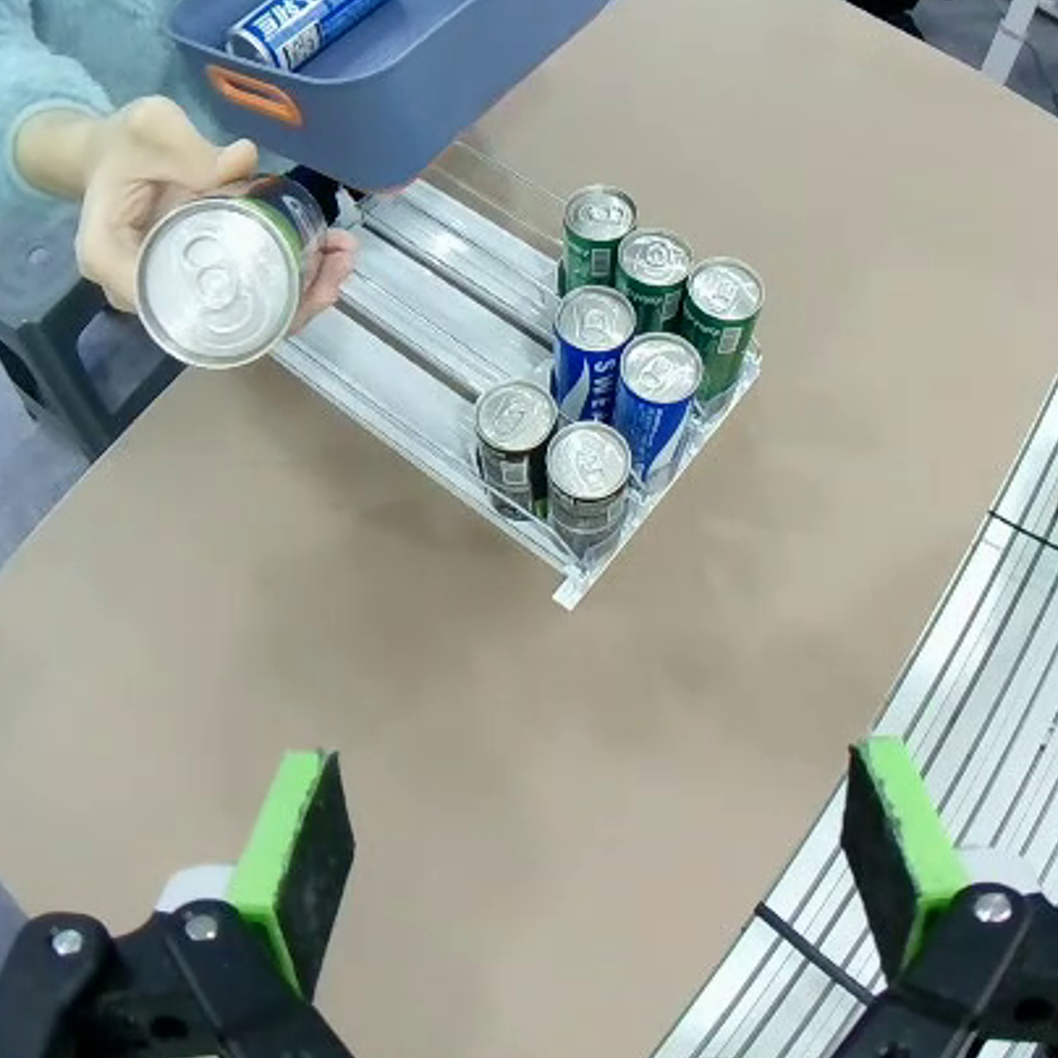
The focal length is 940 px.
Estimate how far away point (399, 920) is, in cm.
56.0
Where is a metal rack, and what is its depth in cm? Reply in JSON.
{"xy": [446, 310], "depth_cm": 75.8}
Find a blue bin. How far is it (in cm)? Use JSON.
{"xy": [475, 22], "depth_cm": 50.5}
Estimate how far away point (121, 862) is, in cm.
55.8
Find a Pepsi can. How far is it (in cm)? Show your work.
Position in the image: (661, 370)
Endpoints: (619, 403), (690, 420)
Apparent span = √((690 − 619)² + (420 − 403)²) = 73 px
True span ≈ 4.7 cm
Depth = focal length × true span / apparent span = 940 × 4.7 / 73 = 60.5 cm
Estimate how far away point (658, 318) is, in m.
0.640
